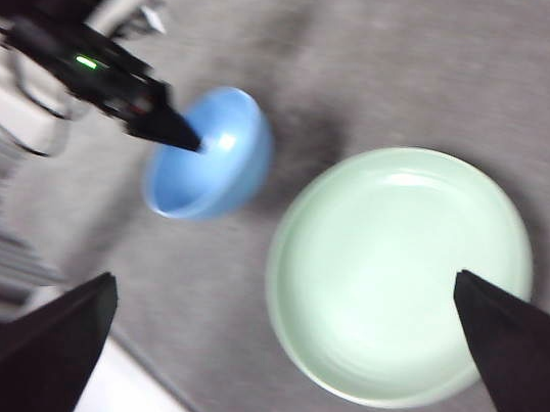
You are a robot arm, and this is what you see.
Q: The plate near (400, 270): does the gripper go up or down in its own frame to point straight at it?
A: down
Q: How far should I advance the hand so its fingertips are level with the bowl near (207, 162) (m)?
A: 0.36 meters
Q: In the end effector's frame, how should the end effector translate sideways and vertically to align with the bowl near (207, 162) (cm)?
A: left by 8 centimeters, down by 9 centimeters
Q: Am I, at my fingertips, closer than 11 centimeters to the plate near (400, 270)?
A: no
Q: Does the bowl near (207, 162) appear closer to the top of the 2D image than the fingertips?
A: yes
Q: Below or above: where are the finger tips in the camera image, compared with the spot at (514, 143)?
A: below
